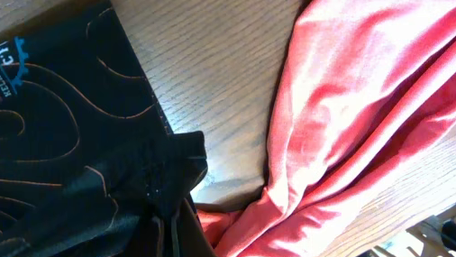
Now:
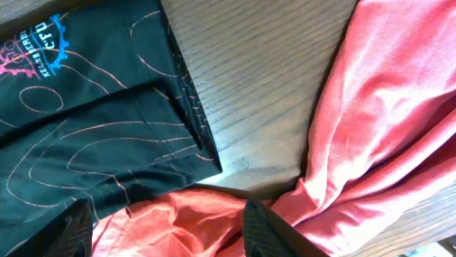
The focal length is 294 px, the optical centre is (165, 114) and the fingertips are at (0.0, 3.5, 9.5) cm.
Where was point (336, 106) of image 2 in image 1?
[287, 117]
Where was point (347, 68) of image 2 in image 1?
[293, 81]
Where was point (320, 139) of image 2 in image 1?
[276, 149]
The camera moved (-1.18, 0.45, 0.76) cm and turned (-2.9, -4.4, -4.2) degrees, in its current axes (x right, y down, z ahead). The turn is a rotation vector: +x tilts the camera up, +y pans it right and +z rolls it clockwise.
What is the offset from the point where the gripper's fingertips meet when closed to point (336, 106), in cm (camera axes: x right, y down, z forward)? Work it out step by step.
Match in image 1: (287, 117)
Lens distortion: small
With the camera's turn undone = (287, 117) rotated by (2.9, 4.4, 4.2) degrees = (314, 112)
Shift in x = 314 - 336 = -22 px
Pixels from centre = 314 - 165 = 149 px
Depth = (focal length * move right - pixels from centre * move ahead) / shift = (294 * (-1.18) - 149 * 0.76) / (-22) = (-346.92 - 113.24) / (-22) = -460.16 / (-22) = 20.9 cm
Right of the camera: about 12.3 cm
Down from the camera: about -0.5 cm
Offset = (right, down, depth) - fingertips = (12.3, -0.5, 20.9) - (0.0, 3.5, 9.5) = (12.3, -4.0, 11.4) cm
Would the fingertips close on that exact spot? no
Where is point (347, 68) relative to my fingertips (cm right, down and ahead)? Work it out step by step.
Match in image 1: (293, 81)
Lens distortion: small, but the shift is too small to rely on once the turn is undone
Depth by eye: about 19.7 cm
Right of the camera = (x - centre x) * depth / focal length = (347 - 165) * 19.7 / 294 = 12.2 cm
Down from the camera = (y - centre y) * depth / focal length = (68 - 114) * 19.7 / 294 = -3.1 cm
Offset = (right, down, depth) - fingertips = (12.2, -3.1, 19.7) - (0.0, 3.5, 9.5) = (12.2, -6.6, 10.2) cm
Would the fingertips close on that exact spot? no
